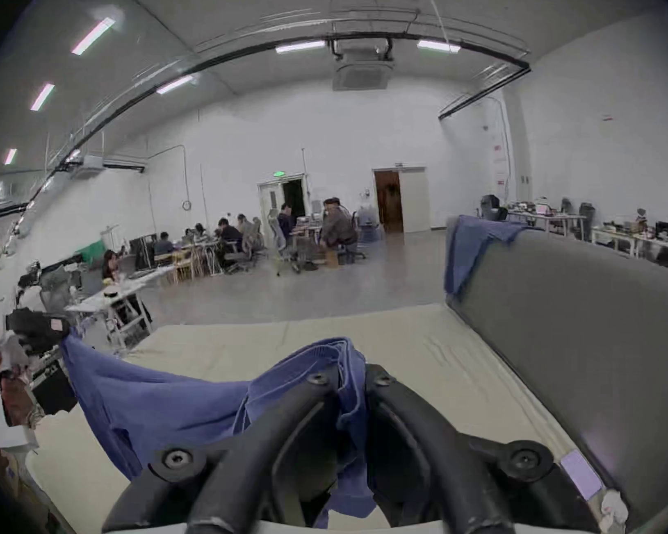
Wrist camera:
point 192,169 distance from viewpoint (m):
6.6
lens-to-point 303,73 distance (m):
5.4
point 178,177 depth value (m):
6.6
